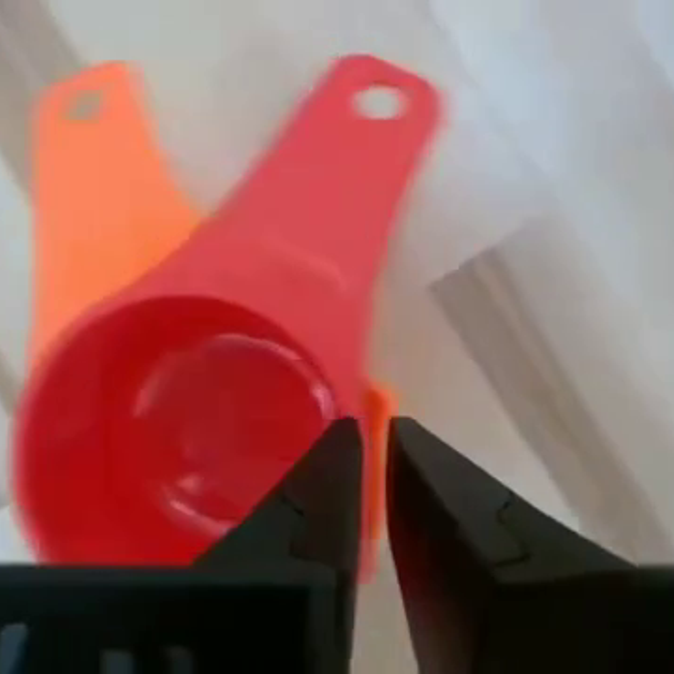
lateral correction for the red measuring cup located at [188, 422] - Left.
remaining stroke from the jaw tips to the red measuring cup located at [188, 422] - 5.2 centimetres.
